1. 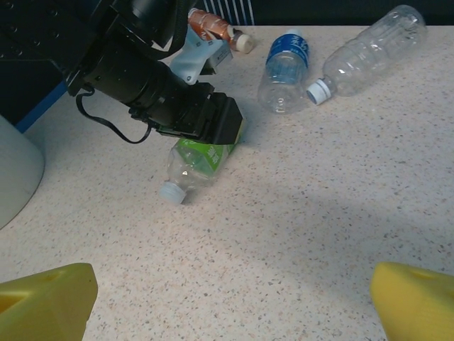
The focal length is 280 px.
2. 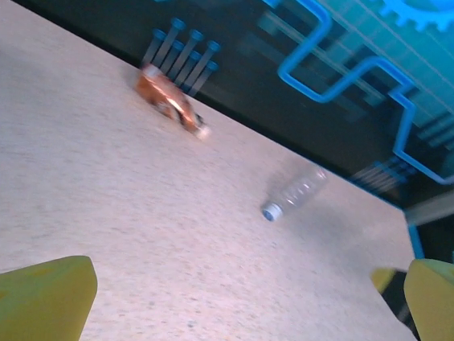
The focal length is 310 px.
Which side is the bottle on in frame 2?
right
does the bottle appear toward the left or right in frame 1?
right
